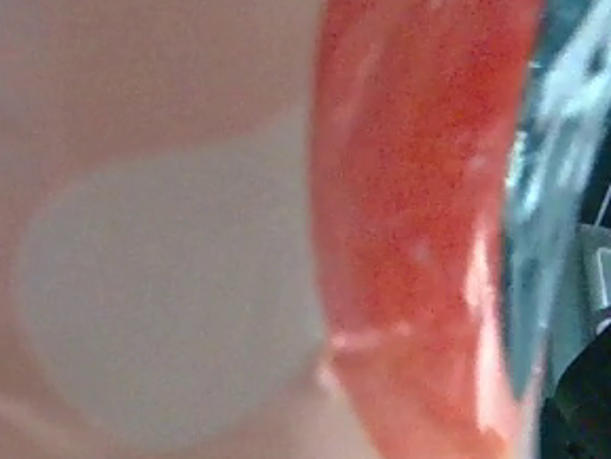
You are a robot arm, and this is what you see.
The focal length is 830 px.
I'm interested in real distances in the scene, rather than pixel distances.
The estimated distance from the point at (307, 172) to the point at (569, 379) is 404 mm.
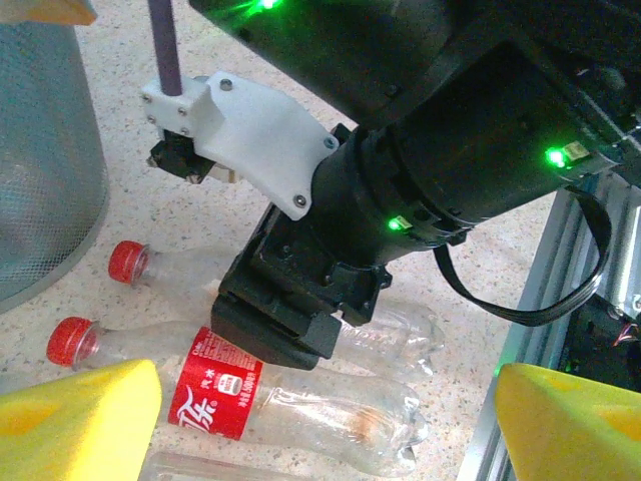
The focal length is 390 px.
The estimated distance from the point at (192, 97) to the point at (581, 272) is 453 mm.
